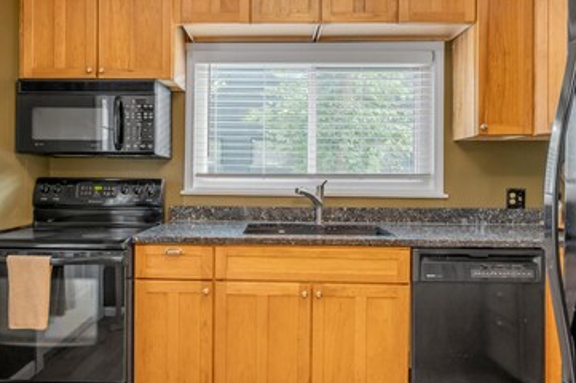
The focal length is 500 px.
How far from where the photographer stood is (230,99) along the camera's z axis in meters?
3.03

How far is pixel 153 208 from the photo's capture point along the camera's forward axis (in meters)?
2.94

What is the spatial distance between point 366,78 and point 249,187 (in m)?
0.95

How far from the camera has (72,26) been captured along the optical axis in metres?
2.62

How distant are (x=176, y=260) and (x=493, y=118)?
5.79 ft

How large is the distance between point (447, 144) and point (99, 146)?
197 cm

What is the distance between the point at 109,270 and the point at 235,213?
0.92m

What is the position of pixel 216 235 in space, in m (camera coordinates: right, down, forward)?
(-0.35, 0.21, 2.40)

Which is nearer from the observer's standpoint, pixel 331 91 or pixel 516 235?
pixel 516 235

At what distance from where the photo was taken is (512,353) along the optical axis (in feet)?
7.71

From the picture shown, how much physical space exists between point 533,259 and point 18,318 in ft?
7.60

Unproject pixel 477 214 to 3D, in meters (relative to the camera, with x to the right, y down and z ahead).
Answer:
(1.10, 0.13, 2.97)

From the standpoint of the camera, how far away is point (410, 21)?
2.63 metres

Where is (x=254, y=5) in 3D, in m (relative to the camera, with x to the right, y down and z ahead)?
(-0.18, -0.98, 2.61)

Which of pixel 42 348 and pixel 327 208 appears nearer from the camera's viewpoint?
pixel 42 348

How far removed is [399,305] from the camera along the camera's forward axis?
235 centimetres

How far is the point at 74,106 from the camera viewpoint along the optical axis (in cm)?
262

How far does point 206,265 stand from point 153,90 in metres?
0.99

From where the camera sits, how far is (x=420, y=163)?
119 inches

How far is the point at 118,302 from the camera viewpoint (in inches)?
88.6

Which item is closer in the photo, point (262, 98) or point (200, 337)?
point (200, 337)
